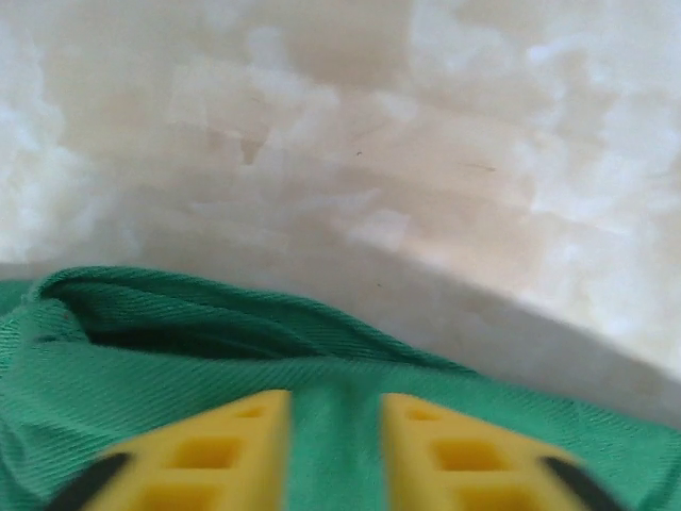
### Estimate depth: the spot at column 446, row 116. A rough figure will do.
132 mm.

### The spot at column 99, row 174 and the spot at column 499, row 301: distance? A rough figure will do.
137 mm.

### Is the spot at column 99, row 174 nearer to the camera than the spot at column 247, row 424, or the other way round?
The spot at column 247, row 424.

